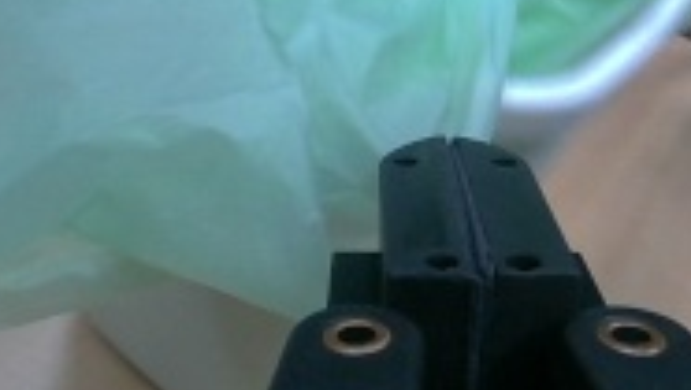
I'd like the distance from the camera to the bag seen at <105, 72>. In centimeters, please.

About 11.3 cm

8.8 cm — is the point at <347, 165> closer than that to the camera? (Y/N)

N

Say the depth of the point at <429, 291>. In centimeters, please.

About 7.8 cm

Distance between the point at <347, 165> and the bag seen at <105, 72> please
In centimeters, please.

About 3.7 cm

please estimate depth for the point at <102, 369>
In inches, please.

About 9.9 in

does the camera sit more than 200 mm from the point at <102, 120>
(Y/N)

N

